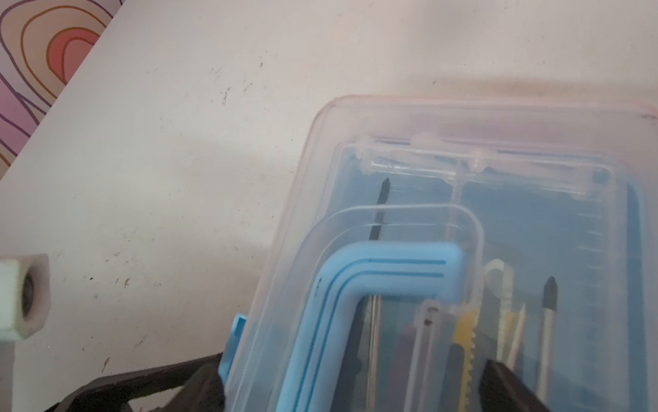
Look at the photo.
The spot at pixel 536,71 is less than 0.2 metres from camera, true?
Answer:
No
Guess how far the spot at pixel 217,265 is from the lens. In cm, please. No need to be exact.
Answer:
31 centimetres
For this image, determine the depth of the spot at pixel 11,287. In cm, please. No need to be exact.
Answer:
14 centimetres
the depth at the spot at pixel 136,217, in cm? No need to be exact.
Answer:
37 centimetres
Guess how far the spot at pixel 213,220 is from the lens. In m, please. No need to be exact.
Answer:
0.33 metres
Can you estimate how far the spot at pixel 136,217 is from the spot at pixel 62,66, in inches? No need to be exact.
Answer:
15 inches
